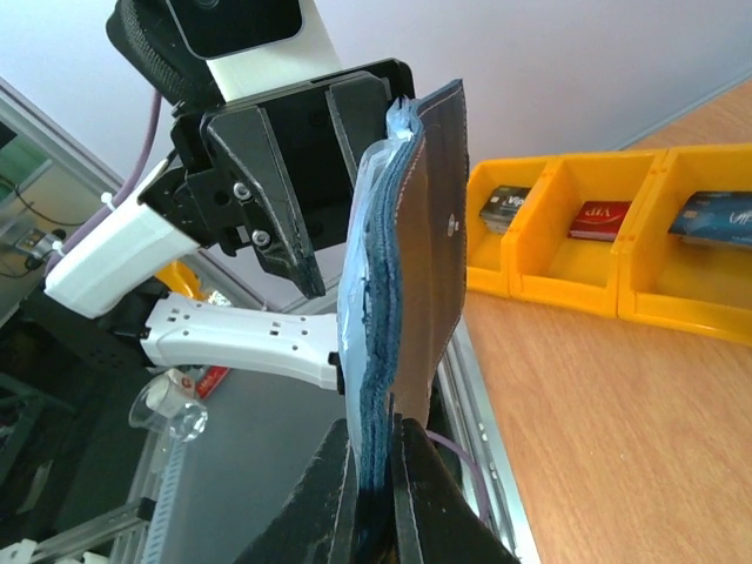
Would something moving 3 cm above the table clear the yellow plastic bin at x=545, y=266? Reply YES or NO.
NO.
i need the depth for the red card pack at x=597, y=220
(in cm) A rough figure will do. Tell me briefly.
Looks like 54 cm.
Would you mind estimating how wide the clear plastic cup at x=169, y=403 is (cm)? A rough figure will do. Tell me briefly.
My estimate is 11 cm.
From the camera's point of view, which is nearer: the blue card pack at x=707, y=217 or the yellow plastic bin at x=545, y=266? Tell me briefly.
Closer: the blue card pack
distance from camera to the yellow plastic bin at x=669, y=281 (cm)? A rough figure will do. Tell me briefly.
Somewhere near 45 cm.
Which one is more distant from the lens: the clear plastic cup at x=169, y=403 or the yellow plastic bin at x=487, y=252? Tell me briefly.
The clear plastic cup.
